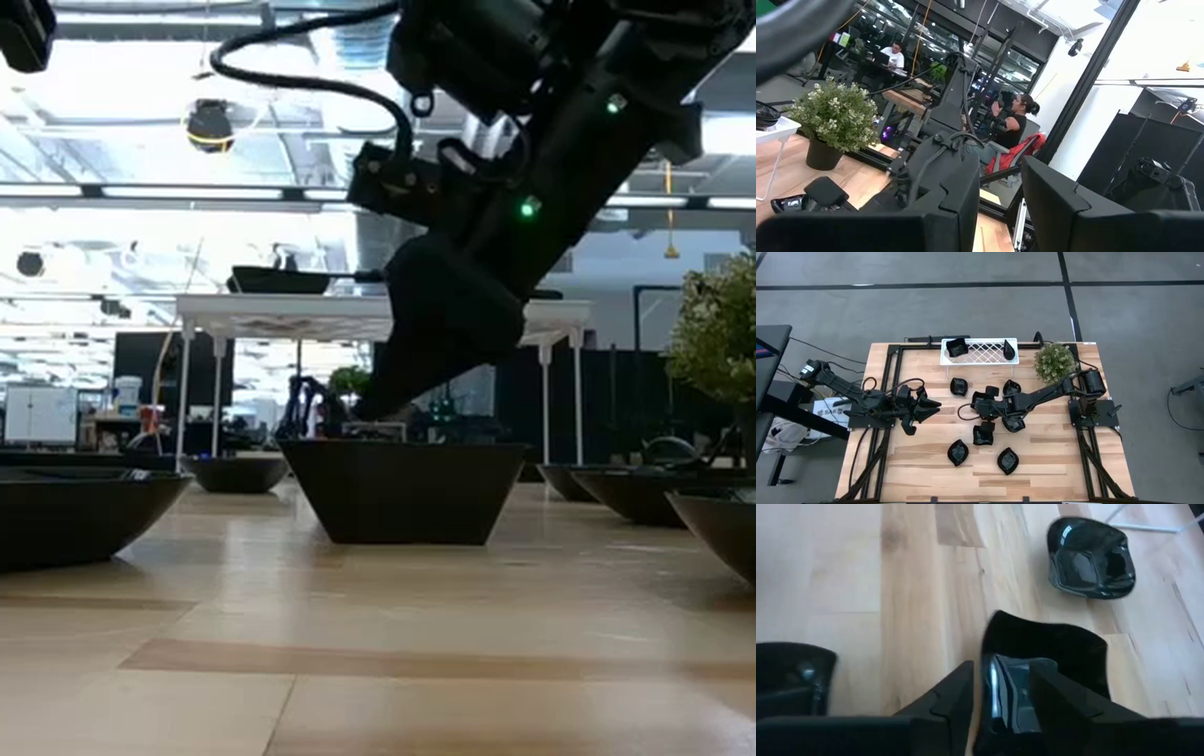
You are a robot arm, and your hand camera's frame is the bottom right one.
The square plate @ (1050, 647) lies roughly 52 mm from the fingertips.
